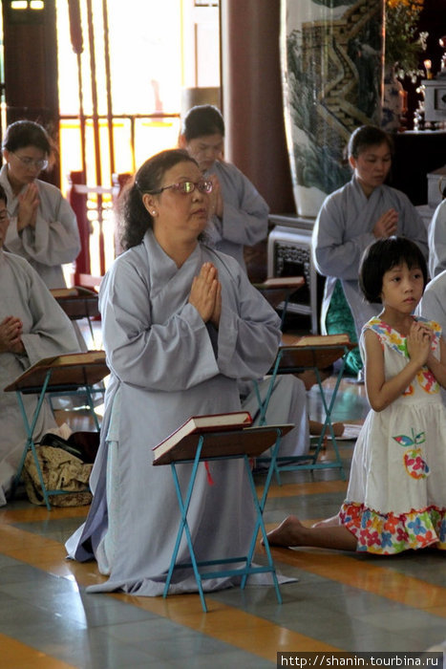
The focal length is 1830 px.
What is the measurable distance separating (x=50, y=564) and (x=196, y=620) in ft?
3.16

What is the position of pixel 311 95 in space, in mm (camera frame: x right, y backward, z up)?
(541, -11143, 1458)

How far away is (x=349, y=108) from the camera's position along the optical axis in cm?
1105

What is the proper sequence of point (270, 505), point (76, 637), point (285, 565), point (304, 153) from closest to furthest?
1. point (76, 637)
2. point (285, 565)
3. point (270, 505)
4. point (304, 153)

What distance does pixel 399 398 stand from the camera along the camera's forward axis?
569cm

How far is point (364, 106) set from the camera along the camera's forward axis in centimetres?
1106

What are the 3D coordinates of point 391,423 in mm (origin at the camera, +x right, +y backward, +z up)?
(519, -5649, -276)

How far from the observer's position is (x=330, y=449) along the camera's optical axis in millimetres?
7948

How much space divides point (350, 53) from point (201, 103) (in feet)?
12.0

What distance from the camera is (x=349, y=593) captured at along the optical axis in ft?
16.9

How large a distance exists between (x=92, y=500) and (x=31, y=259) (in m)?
3.27

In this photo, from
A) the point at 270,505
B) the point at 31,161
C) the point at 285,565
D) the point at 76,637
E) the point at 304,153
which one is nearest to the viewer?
the point at 76,637

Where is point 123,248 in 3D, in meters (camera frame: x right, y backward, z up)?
(-0.30, -5.50, 0.26)

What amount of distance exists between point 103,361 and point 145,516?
4.32 ft

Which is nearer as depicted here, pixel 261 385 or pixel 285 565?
pixel 285 565

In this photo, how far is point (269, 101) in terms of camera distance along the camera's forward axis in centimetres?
1238

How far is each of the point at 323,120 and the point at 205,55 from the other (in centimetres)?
663

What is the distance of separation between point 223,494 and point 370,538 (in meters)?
0.56

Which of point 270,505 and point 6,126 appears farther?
point 6,126

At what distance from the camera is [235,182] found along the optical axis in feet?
30.0

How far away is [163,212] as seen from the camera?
5.29 meters

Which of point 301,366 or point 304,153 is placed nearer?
point 301,366

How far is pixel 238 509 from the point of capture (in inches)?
211
